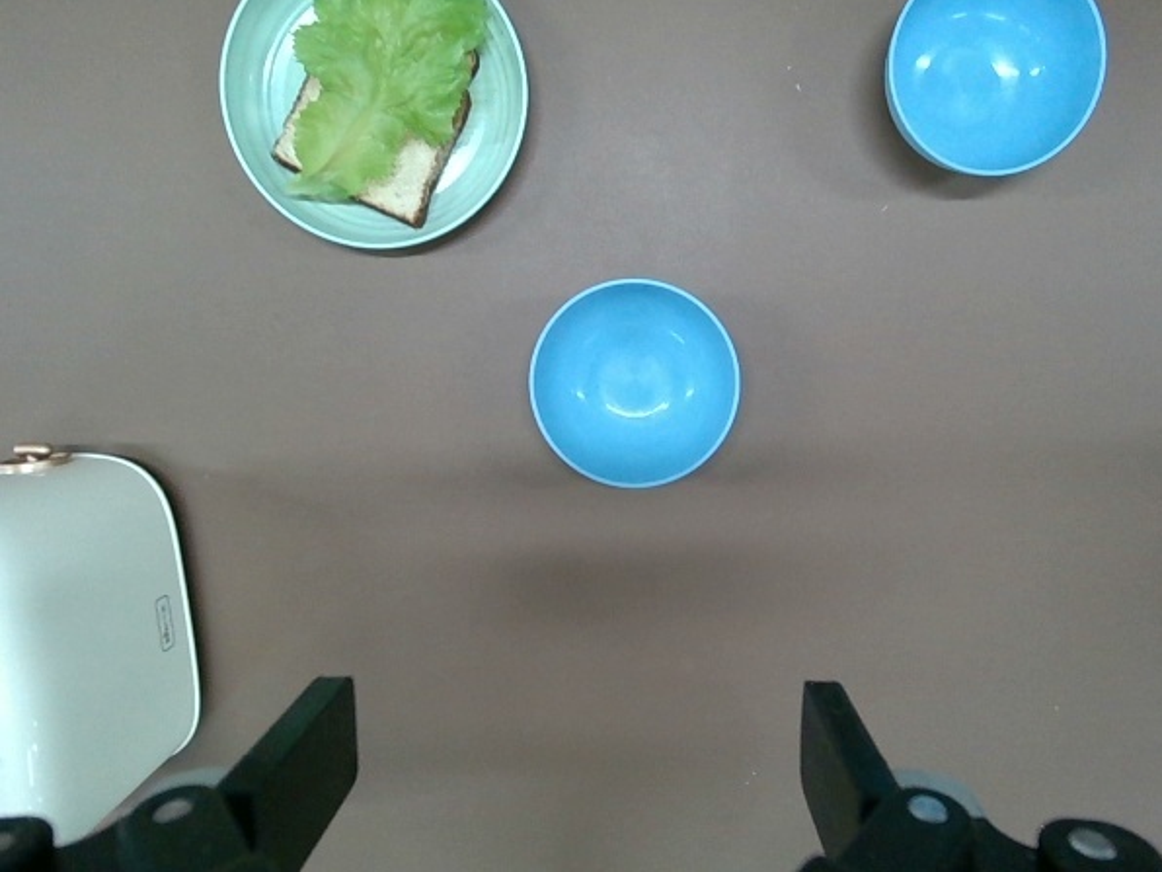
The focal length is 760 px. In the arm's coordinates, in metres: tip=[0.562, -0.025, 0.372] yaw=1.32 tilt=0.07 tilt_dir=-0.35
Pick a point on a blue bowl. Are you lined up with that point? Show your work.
Blue bowl: pixel (636, 385)
Where the gripper would land: (619, 416)
Gap right in the image ~ 0.013 m
Gap up in the image ~ 0.022 m
Image right, in the arm's axes = (cos(yaw), sin(yaw)) = (cos(1.32), sin(1.32)) = (0.248, 0.969)
Image up, in the arm's axes = (-sin(yaw), cos(yaw)) = (-0.969, 0.248)
Move = gap right * image right + gap up * image up = 0.013 * (0.248, 0.969) + 0.022 * (-0.969, 0.248) = (-0.018, 0.018) m
Target = tip + move = (0.562, -0.025) + (-0.018, 0.018) = (0.544, -0.007) m
Length of the move = sqrt((-0.018)**2 + 0.018**2) = 0.025 m
Lined up (within 0.02 m)? 0.025 >= 0.02, so no
